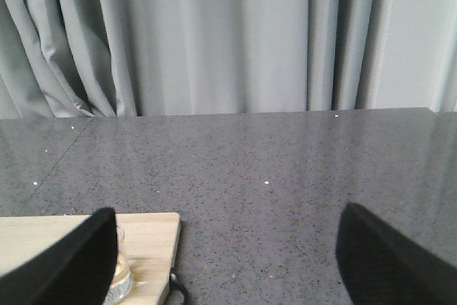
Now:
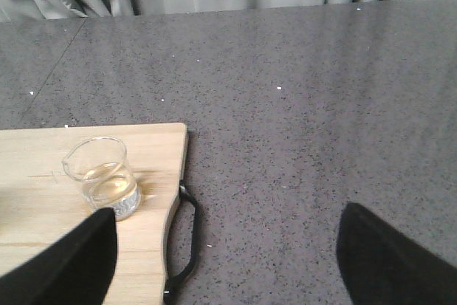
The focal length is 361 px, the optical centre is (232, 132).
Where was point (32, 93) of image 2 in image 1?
[35, 183]
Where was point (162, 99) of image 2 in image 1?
[157, 190]
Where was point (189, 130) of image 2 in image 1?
[182, 220]
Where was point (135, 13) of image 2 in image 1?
[138, 114]
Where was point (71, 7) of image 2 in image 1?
[81, 107]
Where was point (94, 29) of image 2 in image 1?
[99, 127]
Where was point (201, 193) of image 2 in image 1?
[191, 282]
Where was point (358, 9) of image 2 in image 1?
[336, 116]
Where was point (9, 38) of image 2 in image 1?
[19, 133]
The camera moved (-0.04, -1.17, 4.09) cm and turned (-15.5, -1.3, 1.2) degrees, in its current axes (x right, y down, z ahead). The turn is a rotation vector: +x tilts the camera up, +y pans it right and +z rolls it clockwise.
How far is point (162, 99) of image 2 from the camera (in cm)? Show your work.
Same point in image 1: (157, 190)
Lens distortion: small
Without the rotation = (157, 190) rotated by (15.5, 1.3, -1.2) degrees = (166, 93)
Parallax in y = 93 − 99 = -6 px, too small to triangulate
Depth by eye ≈ 47.6 cm
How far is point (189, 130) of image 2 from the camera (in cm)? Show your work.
Same point in image 1: (182, 220)
Lens distortion: small
Without the rotation = (182, 220) rotated by (15.5, 1.3, -1.2) degrees = (192, 121)
Parallax in y = 121 − 130 = -9 px, too small to triangulate
Depth by eye ≈ 42.7 cm
